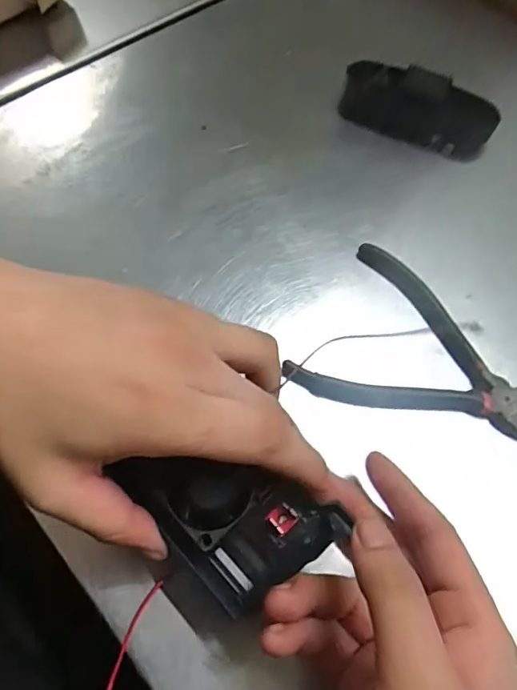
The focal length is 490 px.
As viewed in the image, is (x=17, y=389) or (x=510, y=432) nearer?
(x=17, y=389)

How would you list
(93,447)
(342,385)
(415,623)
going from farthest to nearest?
1. (342,385)
2. (93,447)
3. (415,623)

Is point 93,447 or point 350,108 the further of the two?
point 350,108

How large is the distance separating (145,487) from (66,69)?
0.342m

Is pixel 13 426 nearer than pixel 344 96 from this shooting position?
Yes

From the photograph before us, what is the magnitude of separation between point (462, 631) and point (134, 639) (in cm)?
14.5

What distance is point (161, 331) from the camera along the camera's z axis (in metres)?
0.197

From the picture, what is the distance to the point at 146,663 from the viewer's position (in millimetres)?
223

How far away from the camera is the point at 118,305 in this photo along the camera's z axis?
0.204m

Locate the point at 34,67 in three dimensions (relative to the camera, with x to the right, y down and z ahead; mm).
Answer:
(-178, -220, 387)

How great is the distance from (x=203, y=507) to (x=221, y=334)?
7.7cm

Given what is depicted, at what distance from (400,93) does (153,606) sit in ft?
1.227

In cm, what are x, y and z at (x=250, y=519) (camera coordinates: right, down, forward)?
(-0.4, 8.2, 23.0)

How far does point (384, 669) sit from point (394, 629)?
0.040 feet

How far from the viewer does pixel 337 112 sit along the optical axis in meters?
0.386

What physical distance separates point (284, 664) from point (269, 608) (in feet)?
0.216

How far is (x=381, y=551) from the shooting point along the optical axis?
0.603ft

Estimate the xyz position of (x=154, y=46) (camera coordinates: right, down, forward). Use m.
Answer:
(-0.083, -0.237, 0.388)

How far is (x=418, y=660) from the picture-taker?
154 mm

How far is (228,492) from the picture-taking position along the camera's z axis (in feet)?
0.721

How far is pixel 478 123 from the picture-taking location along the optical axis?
36.0 cm

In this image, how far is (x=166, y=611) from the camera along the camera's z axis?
23.4cm

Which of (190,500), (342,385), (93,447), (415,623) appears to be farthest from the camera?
(342,385)
